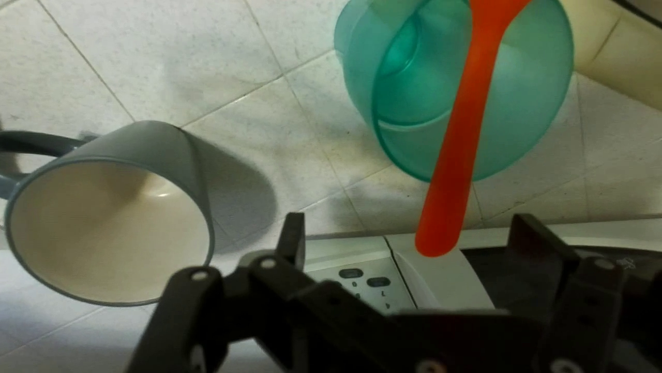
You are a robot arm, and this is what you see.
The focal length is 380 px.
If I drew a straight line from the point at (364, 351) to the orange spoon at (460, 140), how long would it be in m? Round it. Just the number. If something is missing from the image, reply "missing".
0.11
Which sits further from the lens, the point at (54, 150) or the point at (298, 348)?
point at (54, 150)
